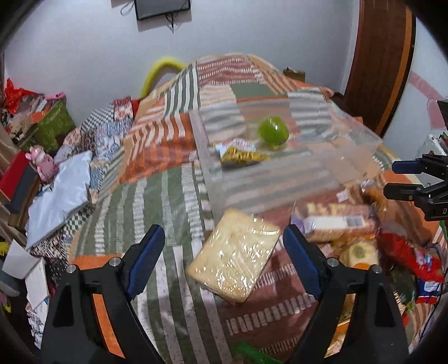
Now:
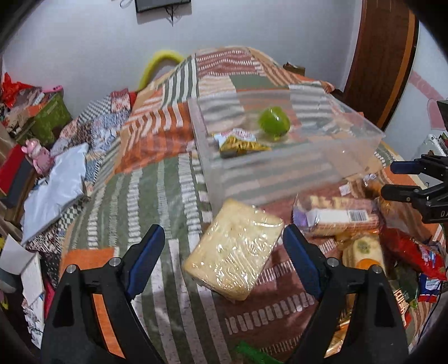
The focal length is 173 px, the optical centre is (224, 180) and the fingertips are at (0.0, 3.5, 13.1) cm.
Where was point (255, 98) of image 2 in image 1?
[255, 108]
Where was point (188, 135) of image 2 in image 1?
[190, 145]
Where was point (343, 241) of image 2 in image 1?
[340, 246]
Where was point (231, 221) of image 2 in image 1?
[232, 230]
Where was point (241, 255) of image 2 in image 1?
[240, 260]
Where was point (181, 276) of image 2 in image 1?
[185, 281]
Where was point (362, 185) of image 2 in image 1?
[360, 191]
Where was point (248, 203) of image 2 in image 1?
[247, 211]
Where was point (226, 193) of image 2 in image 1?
[227, 203]
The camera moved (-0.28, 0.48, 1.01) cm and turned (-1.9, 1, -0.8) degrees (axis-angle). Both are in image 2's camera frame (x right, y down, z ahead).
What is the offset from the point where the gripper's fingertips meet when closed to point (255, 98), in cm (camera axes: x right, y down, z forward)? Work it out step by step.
Match in image 1: (255, 108)
Lens distortion: small
Corrected for the turn = (255, 108) rotated by (1.9, -1, 0.8) degrees = (253, 102)
Parallax in y = 102 − 98 = 4 px, too small to triangulate
Depth ≈ 30.5 cm
Right of the camera ≈ 5.9 cm
Down from the camera ≈ -15.9 cm
Offset = (right, down, depth) − fingertips = (5.9, -15.9, 30.5) − (0.0, 3.5, 13.1) = (5.9, -19.4, 17.4) cm
If I closed now, would that point be between the fingertips? no
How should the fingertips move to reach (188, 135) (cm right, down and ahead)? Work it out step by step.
Match in image 1: (190, 145)
Lens distortion: small
Corrected for the turn = (190, 145) rotated by (1.9, -1, 0.8) degrees = (187, 138)
Parallax in y = 138 − 135 = 3 px, too small to triangulate
Depth ≈ 28.9 cm
Right of the camera ≈ -6.3 cm
Down from the camera ≈ -7.9 cm
Offset = (right, down, depth) − fingertips = (-6.3, -7.9, 28.9) − (0.0, 3.5, 13.1) = (-6.3, -11.4, 15.8) cm
If I closed now, would that point be between the fingertips? no
